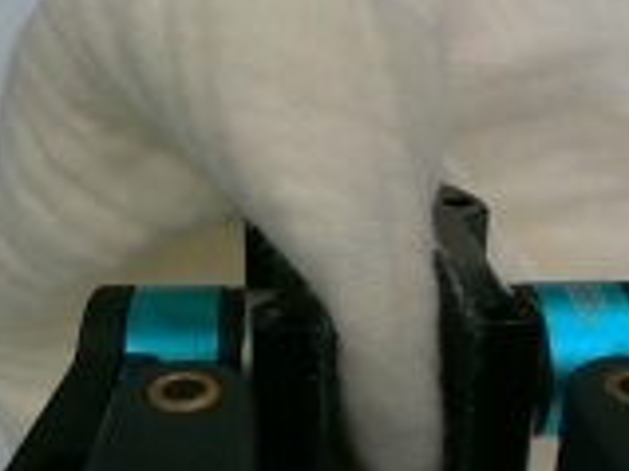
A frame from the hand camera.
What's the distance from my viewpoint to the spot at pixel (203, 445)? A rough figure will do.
6 centimeters or so.
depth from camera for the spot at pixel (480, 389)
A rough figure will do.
Estimated at 8 centimeters.
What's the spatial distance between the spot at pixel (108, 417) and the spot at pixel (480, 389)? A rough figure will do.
3 centimeters or so.
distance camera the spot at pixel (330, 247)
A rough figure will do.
The camera is 9 centimeters from the spot at pixel (330, 247).
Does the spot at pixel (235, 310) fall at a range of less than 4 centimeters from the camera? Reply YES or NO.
NO.
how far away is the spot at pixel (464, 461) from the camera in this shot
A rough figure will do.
That's 8 centimeters.
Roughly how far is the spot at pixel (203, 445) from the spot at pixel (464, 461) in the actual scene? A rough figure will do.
They're about 3 centimeters apart.
